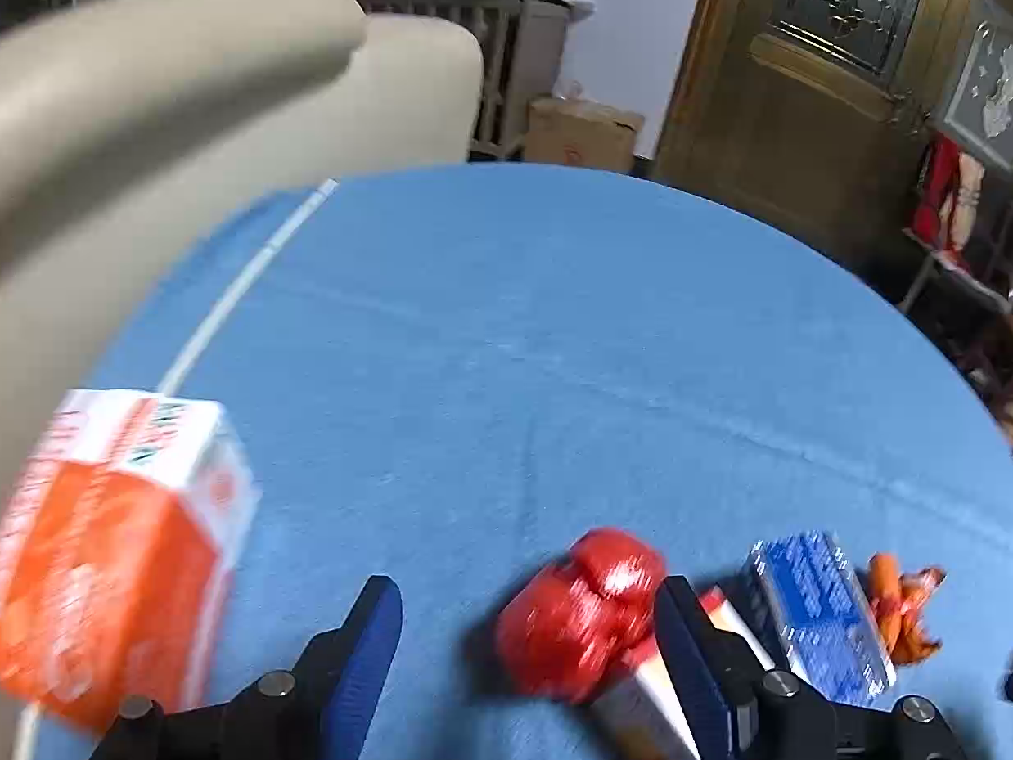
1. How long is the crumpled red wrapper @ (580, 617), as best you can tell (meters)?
about 0.070 m
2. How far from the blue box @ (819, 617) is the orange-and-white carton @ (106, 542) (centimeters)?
about 26.3 cm
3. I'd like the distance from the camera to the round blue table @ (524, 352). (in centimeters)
about 30.6 cm
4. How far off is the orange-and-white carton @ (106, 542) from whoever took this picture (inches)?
about 4.4 in
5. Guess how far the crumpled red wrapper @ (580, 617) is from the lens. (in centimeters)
about 15.8 cm
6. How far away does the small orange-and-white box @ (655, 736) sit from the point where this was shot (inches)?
about 6.0 in
